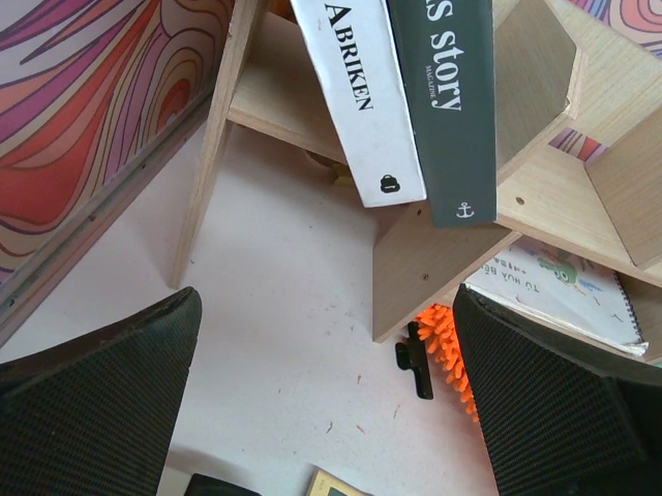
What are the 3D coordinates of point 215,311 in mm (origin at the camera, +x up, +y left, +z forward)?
(-70, 126, 445)

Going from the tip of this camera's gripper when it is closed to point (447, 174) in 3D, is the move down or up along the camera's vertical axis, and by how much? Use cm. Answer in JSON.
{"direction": "up", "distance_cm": 6.0}

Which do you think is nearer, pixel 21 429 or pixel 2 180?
pixel 21 429

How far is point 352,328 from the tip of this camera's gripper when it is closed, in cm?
36.6

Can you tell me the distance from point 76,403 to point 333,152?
22.8 cm

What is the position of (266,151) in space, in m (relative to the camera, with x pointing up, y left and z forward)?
(0.147, 0.099, 0.621)

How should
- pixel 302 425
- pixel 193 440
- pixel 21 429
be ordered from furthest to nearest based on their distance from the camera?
pixel 302 425, pixel 193 440, pixel 21 429

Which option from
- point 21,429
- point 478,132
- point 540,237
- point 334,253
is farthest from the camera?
point 334,253

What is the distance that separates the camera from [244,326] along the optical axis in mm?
449

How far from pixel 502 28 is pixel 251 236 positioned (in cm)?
35.0

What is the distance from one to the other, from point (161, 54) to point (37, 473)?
54.0cm

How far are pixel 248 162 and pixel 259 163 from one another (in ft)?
0.052

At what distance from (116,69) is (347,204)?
34.6 cm

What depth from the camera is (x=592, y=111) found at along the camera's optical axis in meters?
0.389

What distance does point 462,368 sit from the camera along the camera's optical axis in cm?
44.8

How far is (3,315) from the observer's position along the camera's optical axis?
0.401 metres

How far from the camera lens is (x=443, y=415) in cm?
48.7

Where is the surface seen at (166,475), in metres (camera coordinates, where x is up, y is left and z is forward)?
(-0.172, 0.124, 0.303)

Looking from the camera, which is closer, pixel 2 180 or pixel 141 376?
pixel 141 376

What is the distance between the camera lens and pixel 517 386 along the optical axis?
0.098 metres

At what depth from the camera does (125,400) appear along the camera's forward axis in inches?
3.77

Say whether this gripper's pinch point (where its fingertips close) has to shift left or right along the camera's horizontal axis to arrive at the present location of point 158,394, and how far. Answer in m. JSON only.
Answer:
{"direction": "left", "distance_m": 0.047}

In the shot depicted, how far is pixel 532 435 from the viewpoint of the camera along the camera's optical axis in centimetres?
9.2

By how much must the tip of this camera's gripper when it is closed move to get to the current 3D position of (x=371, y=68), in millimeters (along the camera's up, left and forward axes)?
(99, -20, 34)

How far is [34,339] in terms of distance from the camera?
1.172 ft

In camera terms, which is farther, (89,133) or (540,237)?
(89,133)

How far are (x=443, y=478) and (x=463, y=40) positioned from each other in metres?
0.441
